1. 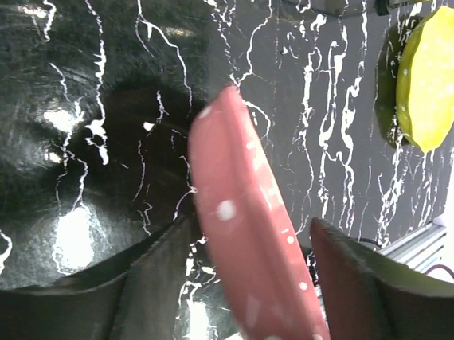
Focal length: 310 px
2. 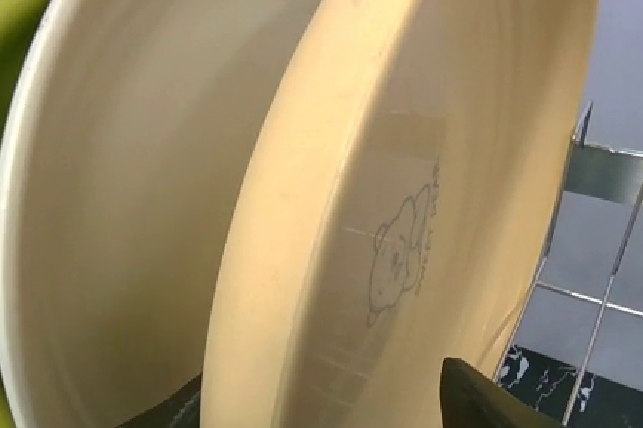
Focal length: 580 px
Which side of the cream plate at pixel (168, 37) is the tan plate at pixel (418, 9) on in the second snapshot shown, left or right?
right

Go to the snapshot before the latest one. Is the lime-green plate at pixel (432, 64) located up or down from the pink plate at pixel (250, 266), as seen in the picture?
up

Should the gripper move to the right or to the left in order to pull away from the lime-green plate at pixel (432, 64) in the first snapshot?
left

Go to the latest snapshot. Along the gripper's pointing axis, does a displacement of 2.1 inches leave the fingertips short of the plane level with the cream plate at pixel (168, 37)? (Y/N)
N

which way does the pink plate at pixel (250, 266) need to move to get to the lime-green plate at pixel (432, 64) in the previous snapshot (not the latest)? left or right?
right

